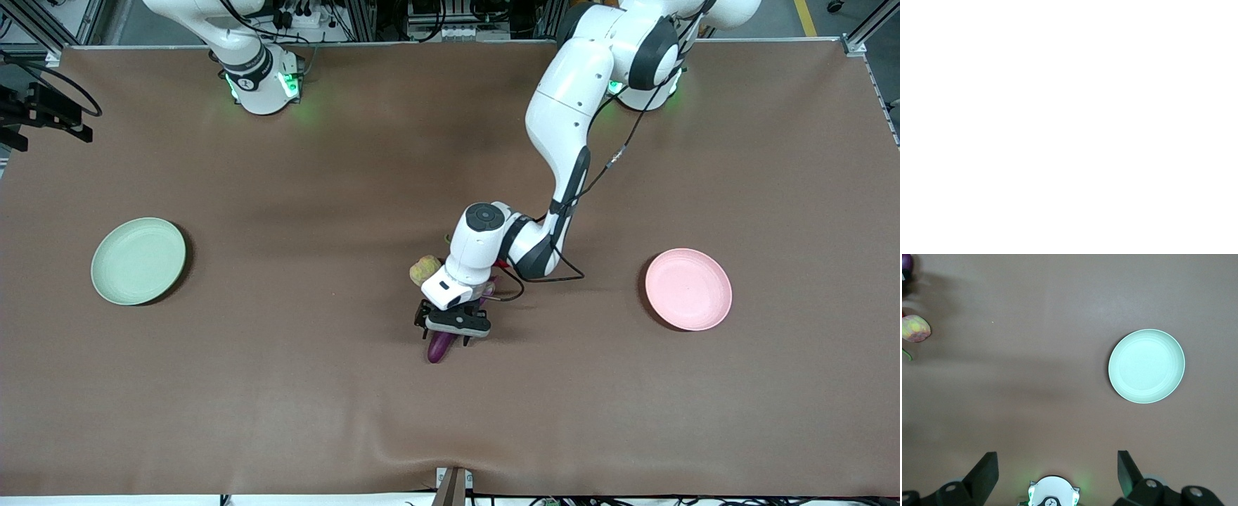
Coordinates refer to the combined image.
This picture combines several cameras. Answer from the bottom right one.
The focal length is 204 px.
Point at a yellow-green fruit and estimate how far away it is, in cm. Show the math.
Location: (914, 328)
Edge pixels: (916, 315), (916, 342)
Apparent size = 342 - 315 = 27 px
Physical size ≈ 7.7 cm
Distance = focal length * physical size / apparent size = 204 * 7.7 / 27 = 58.2 cm
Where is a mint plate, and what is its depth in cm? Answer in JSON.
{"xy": [1147, 366], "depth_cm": 61.8}
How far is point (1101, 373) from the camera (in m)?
0.64
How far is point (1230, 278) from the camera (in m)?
0.55
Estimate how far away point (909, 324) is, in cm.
55.7
